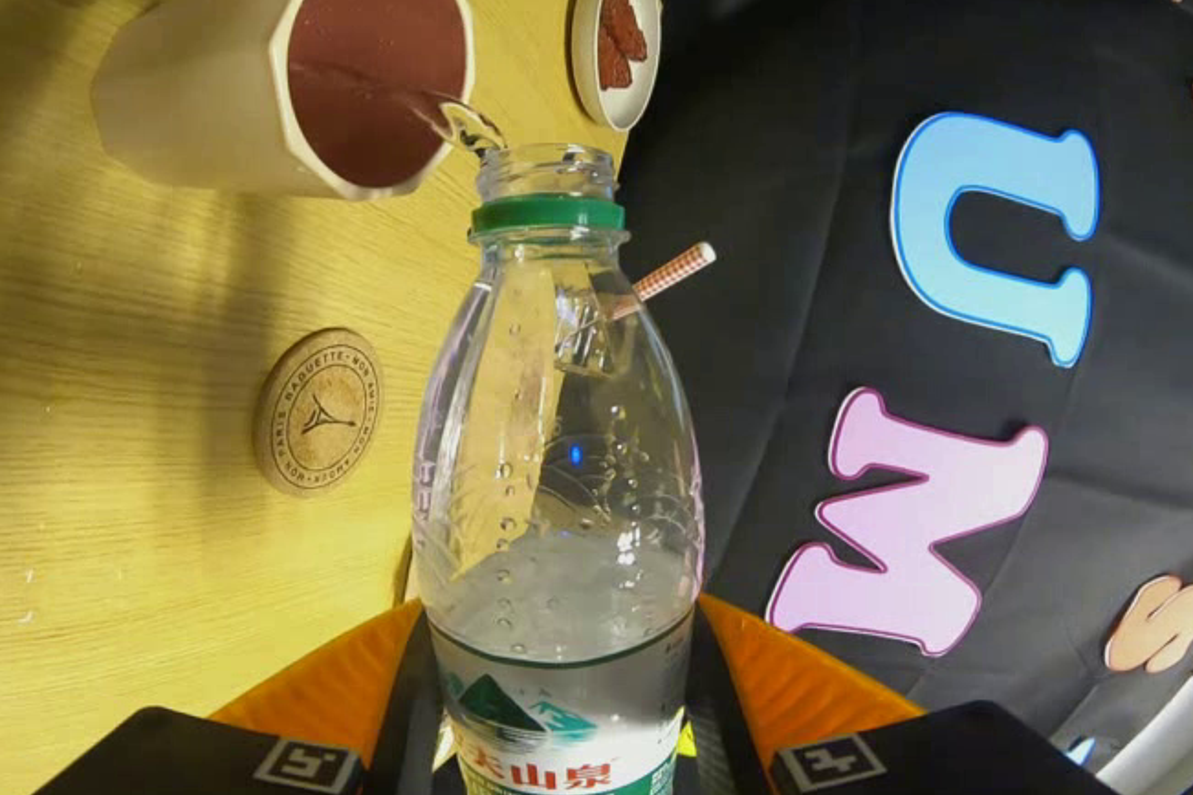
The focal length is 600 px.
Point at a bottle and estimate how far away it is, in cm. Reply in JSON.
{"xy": [558, 458], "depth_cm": 10.0}
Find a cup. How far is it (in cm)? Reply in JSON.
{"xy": [239, 110], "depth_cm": 11.4}
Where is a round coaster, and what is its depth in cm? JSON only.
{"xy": [321, 394], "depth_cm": 26.6}
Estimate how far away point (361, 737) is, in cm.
7.5
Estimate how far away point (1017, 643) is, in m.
0.532
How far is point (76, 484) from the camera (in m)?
0.152
